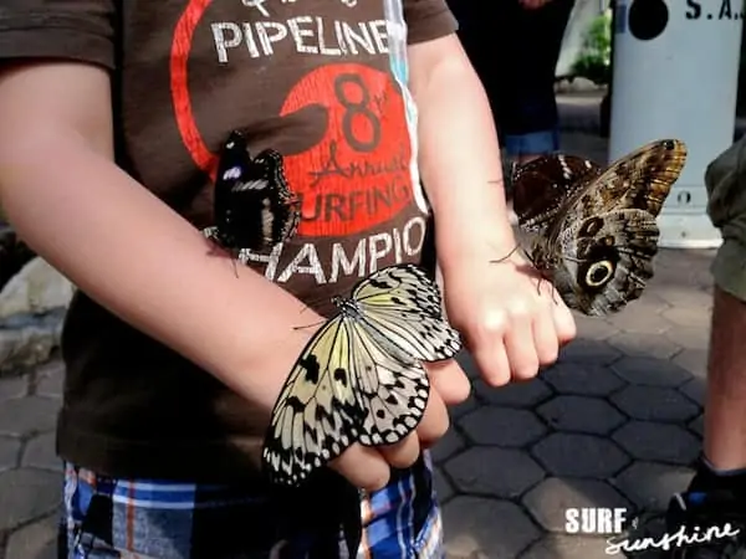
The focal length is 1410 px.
Q1. Give the depth of the plaid shorts at (230, 518) relative to the camera.
(A) 22 cm
(B) 101 cm
(C) 10 cm
(D) 47 cm
A1. (B) 101 cm

